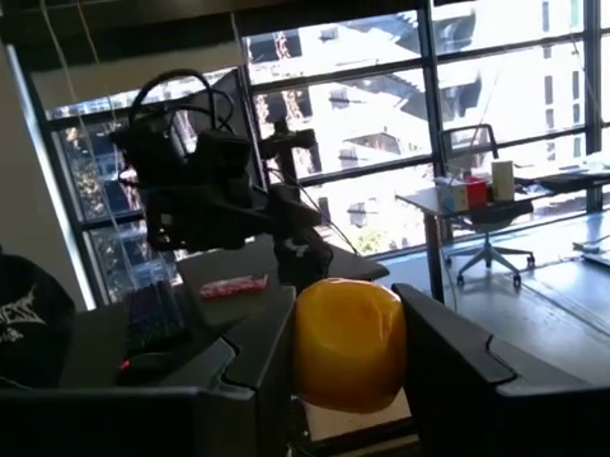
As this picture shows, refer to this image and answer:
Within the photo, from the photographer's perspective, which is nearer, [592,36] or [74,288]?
[74,288]

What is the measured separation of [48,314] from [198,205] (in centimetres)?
132.8

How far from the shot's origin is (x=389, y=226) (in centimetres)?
382.4

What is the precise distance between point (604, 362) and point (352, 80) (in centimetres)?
272.3

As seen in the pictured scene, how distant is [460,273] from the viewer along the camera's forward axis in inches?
128.45

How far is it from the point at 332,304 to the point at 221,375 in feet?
0.111

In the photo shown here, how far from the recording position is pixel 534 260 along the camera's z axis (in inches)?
128.06

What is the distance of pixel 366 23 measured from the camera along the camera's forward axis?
3458 millimetres

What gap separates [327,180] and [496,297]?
1.697 metres

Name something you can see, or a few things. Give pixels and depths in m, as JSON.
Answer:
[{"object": "yellow fruit", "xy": [351, 343], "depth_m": 0.083}]

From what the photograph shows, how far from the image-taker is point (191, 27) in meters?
3.170

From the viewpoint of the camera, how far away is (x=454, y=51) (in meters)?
3.563

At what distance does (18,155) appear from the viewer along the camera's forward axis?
9.654ft

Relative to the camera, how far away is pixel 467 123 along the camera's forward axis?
3690 millimetres

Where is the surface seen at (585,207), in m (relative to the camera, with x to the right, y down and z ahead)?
(2.602, -0.196, 3.765)

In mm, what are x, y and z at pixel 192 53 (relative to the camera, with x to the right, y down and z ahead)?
(-881, -1370, 3218)

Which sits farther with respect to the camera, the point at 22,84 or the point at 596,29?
the point at 596,29

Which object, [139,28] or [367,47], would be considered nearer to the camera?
[139,28]
